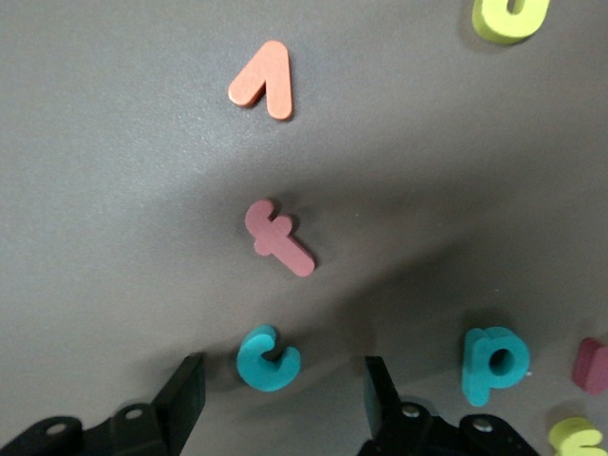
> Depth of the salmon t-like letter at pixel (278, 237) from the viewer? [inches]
5.3 inches
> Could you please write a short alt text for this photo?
Colourful letter-shaped pieces lie scattered on a grey surface in front of a black gripper.
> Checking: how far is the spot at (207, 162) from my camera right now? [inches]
5.4 inches
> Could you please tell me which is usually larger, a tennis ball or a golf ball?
A tennis ball
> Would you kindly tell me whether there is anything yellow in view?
Yes, there is.
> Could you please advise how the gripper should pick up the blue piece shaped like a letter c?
Close the jaws gently on its outer edges, keeping them low and just clear of the surface.
